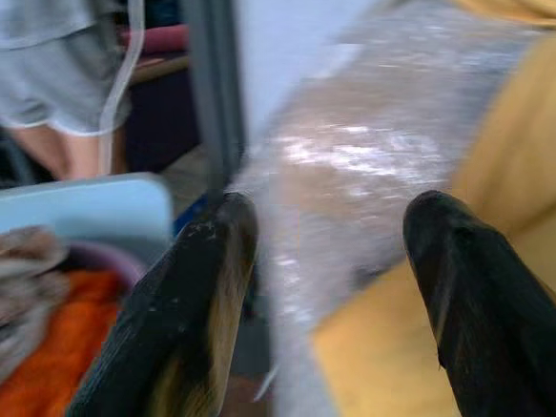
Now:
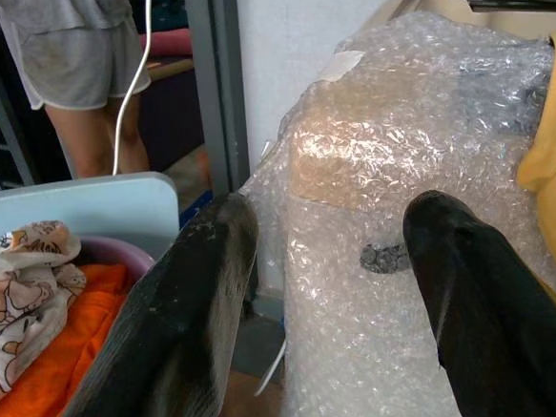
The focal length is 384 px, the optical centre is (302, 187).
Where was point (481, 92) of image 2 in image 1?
[493, 91]
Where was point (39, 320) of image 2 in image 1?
[11, 337]
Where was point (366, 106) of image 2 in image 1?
[360, 106]
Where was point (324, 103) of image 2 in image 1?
[314, 102]
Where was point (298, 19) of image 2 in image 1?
[297, 12]
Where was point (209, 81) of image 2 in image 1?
[204, 77]
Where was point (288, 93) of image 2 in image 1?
[286, 89]
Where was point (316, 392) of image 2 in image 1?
out of view
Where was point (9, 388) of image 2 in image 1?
out of view
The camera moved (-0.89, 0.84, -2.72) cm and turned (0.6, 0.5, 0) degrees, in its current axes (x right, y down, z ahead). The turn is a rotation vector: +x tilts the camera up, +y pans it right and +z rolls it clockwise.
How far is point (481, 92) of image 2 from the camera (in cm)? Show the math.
Same point in image 1: (493, 91)
Lens distortion: small
With the camera's turn undone = (493, 91) rotated by (-0.6, -0.5, 0) degrees = (488, 96)
Parallax in x = 488 - 481 = 7 px, too small to triangulate
Estimated depth ≈ 20.3 cm
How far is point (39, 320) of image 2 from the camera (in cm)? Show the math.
Same point in image 1: (11, 337)
Lens distortion: small
With the camera's turn undone = (11, 337) rotated by (-0.6, -0.5, 0) degrees = (4, 343)
Parallax in x = 4 - 39 = -35 px
Pixels from centre = 4 - 302 = -298 px
Depth = (focal length * move right - pixels from centre * move ahead) / parallax = (384 * (-0.89) - (-298) * (-2.72)) / (-35) = (-341.76 - 810.56) / (-35) = -1152.32 / (-35) = 32.9 cm
